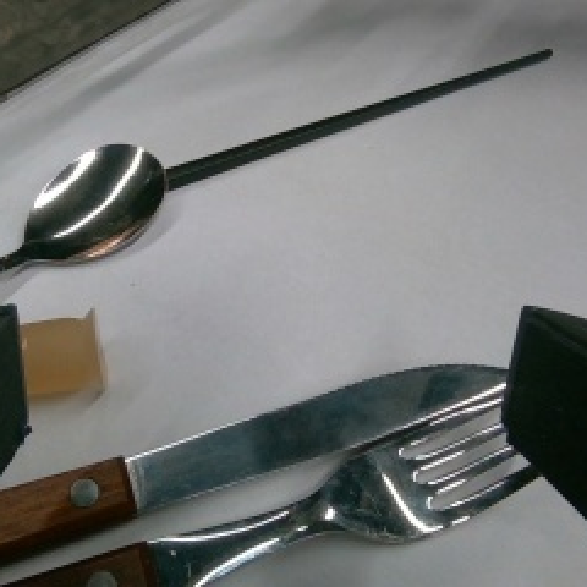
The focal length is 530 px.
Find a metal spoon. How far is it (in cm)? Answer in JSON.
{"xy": [96, 204], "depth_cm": 16.9}
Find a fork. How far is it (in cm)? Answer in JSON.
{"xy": [407, 490], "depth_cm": 12.2}
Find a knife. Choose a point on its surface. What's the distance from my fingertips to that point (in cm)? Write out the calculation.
Where the fingertips would meet: at (263, 329), depth ≈ 11.4 cm
Knife: at (57, 507), depth ≈ 11.2 cm
Ahead = object depth - fingertip depth = 11.2 - 11.4 = -0.2 cm
Right of the fingertips ≈ -4.4 cm
Down from the fingertips ≈ 3.8 cm
Total distance = sqrt(ahead^2 + right^2 + down^2) = sqrt((-0.2)^2 + (-4.4)^2 + 3.8^2) = 5.8 cm
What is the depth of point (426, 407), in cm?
13.4
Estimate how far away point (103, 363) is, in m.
0.138
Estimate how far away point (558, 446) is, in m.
0.073
